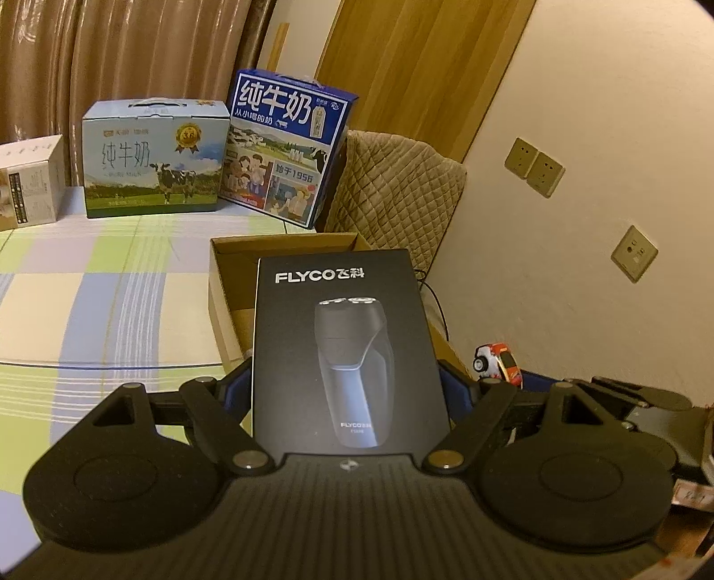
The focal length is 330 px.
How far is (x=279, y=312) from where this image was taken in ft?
0.476

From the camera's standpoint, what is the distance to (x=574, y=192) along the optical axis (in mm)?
618

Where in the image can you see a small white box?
(27, 183)

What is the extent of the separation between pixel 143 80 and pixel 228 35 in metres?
0.417

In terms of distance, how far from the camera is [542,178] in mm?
688

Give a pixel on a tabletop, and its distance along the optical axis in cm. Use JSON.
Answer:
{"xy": [112, 286], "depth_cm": 41.1}

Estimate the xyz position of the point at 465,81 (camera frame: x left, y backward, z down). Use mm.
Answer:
(-301, -715, -530)

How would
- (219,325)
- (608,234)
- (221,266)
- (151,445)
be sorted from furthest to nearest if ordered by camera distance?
(608,234)
(221,266)
(219,325)
(151,445)

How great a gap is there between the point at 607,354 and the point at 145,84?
182.6 centimetres

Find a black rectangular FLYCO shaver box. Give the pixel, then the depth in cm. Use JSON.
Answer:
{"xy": [344, 348], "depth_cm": 13.5}

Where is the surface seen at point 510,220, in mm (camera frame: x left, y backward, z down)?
(-420, -790, -169)

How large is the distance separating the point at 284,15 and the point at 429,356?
117.0 cm

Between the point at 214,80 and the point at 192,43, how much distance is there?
209 mm

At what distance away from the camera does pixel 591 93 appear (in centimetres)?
52.0

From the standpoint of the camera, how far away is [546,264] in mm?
702

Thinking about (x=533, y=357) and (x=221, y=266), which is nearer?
(x=221, y=266)

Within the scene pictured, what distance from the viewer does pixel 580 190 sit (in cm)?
60.2

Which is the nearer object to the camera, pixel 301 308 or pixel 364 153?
pixel 301 308

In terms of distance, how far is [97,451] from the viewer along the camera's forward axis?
5.0 centimetres

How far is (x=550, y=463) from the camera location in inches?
2.02
